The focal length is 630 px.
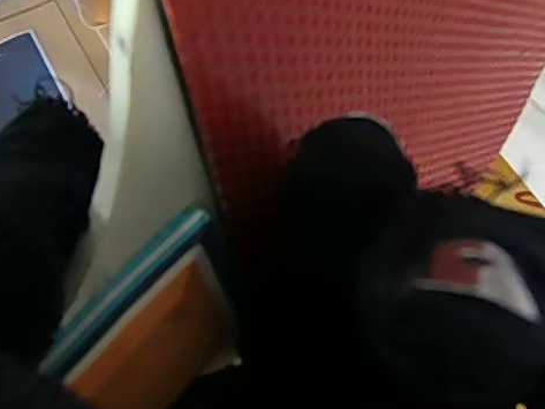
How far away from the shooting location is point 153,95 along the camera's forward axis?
8.2 centimetres

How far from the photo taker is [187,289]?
92mm

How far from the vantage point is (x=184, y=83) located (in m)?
0.085

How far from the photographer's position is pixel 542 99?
1.281 ft

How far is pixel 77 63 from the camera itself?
1.975 feet

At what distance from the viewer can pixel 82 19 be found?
63.0 cm

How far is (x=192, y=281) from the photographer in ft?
0.304
